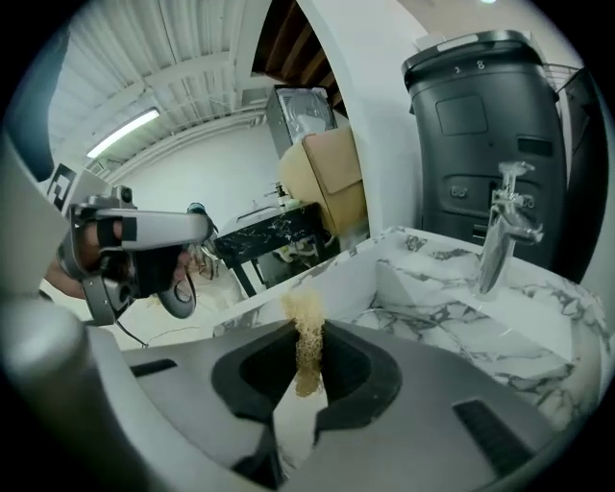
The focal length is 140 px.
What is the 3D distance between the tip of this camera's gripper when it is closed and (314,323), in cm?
1.5

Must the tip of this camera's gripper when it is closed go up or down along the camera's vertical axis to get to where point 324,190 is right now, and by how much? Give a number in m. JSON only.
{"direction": "up", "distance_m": 0.301}

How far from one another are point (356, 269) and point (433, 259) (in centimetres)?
15.9

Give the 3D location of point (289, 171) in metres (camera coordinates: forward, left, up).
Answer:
(0.769, 0.114, 0.434)

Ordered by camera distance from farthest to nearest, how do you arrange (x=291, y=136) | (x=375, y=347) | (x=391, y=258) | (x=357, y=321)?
(x=291, y=136) → (x=357, y=321) → (x=391, y=258) → (x=375, y=347)

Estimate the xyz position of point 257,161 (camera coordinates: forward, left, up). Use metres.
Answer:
(2.636, 1.081, 1.761)

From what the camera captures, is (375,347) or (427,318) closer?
(375,347)

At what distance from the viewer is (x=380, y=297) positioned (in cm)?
31.7

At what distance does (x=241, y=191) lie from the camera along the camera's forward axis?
265.7 centimetres

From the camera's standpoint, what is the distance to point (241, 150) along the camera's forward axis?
2.448 metres

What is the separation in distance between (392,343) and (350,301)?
0.778ft

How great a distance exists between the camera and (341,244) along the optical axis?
3.673ft

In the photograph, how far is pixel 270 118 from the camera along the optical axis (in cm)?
127.8

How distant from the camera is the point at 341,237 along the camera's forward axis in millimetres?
1086

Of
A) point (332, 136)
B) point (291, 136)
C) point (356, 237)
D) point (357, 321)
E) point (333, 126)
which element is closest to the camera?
point (357, 321)

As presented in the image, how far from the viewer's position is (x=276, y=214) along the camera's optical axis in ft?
2.070

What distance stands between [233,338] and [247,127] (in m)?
3.609

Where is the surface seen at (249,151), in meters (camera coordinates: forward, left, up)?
(2.514, 1.226, 1.959)

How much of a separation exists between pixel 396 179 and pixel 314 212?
434 mm

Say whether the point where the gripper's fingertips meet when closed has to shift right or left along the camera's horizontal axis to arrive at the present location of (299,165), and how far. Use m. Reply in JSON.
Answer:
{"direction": "left", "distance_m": 0.042}

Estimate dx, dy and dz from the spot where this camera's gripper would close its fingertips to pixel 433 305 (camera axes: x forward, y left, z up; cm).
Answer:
(7.9, -21.1, -4.2)

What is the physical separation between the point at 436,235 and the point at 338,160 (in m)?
0.495

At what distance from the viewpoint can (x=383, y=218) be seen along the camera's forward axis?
62.7 centimetres

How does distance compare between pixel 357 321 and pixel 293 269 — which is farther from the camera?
pixel 293 269

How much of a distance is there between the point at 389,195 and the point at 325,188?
305mm

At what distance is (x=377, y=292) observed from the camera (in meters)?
0.321

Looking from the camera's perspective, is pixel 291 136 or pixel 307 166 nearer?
pixel 307 166
